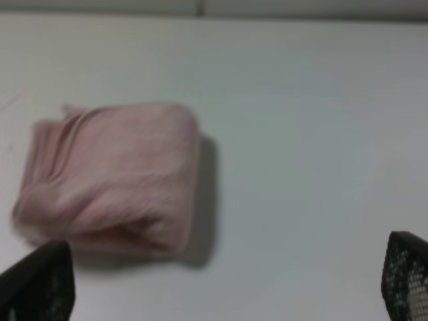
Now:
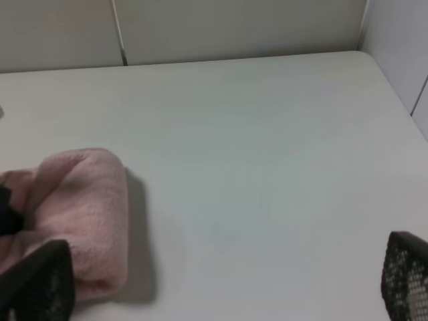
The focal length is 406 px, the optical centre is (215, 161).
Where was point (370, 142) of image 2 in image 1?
out of view
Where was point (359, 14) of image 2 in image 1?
out of view
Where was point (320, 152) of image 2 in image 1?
[393, 138]
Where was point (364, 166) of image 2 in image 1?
out of view
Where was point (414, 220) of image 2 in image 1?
out of view
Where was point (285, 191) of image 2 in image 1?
[349, 175]
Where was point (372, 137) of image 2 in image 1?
out of view
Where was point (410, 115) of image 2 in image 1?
out of view
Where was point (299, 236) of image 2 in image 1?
[359, 224]
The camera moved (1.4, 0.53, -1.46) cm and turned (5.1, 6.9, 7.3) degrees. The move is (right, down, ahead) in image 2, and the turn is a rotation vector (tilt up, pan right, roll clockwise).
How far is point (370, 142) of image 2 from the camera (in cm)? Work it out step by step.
Same point in image 1: out of view, so can't triangulate
Estimated depth ~ 54.1 cm
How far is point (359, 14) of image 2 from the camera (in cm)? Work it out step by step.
Same point in image 1: out of view, so can't triangulate
Estimated depth ~ 68.6 cm
